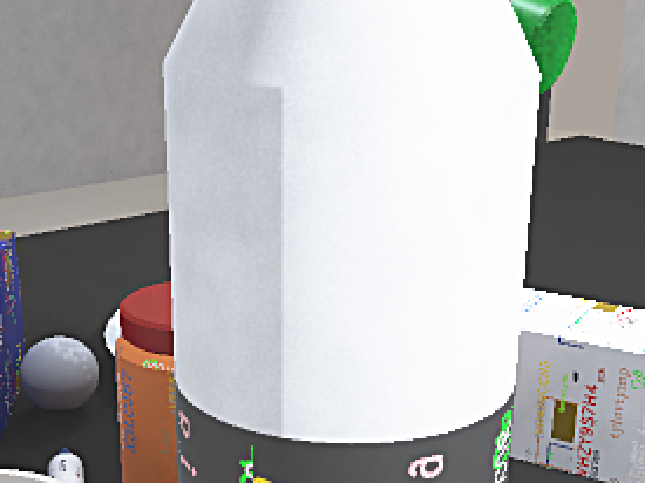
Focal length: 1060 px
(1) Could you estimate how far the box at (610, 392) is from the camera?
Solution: Around 0.519 m
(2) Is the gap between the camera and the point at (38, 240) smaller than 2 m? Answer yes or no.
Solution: Yes
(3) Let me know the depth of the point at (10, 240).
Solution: Around 0.624 m
